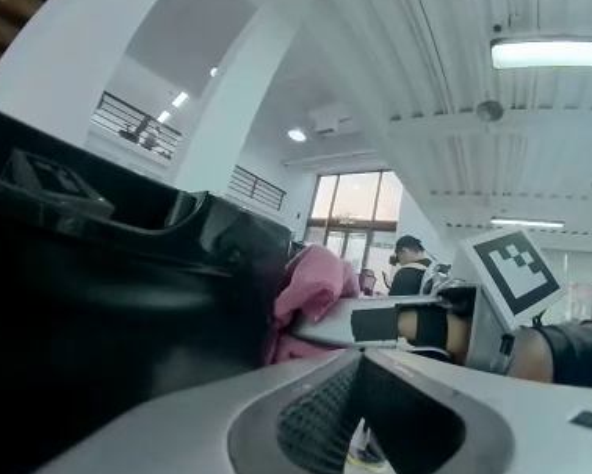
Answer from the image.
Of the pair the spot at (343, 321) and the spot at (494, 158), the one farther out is the spot at (494, 158).
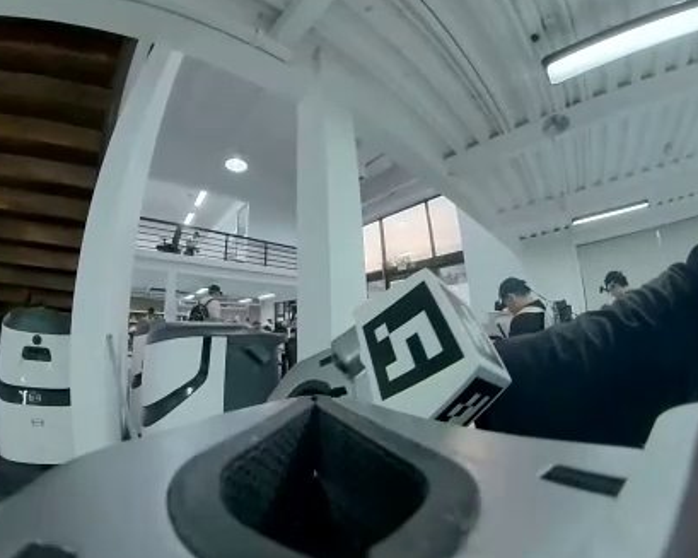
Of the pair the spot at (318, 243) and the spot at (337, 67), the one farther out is the spot at (337, 67).
